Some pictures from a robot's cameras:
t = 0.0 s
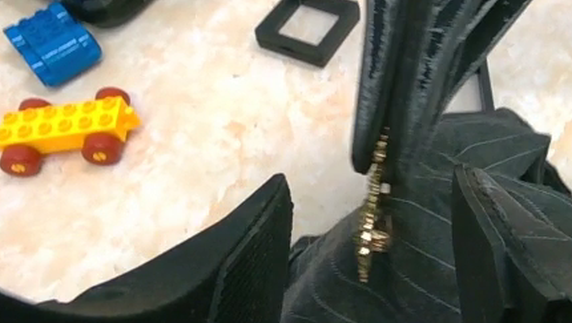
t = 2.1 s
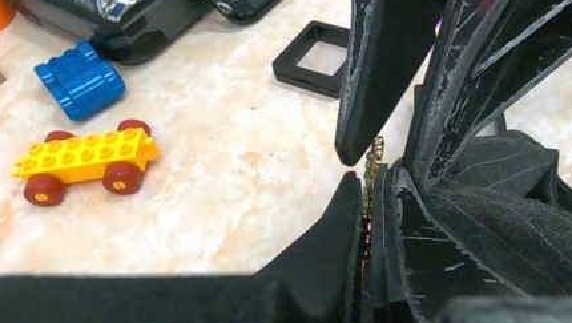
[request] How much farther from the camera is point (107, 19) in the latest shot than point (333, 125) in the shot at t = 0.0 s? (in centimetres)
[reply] 11.6 centimetres
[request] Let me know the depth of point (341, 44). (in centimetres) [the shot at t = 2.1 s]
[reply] ~54.0 centimetres
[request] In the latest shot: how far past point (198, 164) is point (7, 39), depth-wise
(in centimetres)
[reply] ~19.7 centimetres
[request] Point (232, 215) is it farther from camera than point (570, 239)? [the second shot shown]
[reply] yep
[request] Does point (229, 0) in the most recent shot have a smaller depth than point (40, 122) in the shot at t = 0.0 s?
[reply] nope
